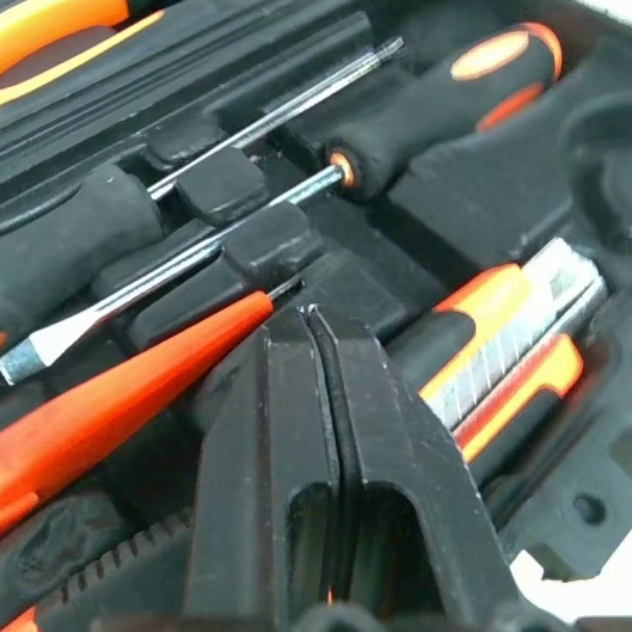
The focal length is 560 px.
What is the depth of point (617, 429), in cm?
9.5
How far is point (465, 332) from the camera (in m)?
0.103
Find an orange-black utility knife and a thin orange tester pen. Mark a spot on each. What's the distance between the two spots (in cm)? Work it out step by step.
Orange-black utility knife: at (502, 353), depth ≈ 10.7 cm
Thin orange tester pen: at (25, 465), depth ≈ 9.8 cm
Offset across the image ≈ 9.0 cm
Depth offset = 10.7 - 9.8 = 0.9 cm
Straight-line distance = √(offset across the image² + depth offset²) = √(9.0² + 0.9²) = 9.0 cm
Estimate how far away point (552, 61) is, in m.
0.159
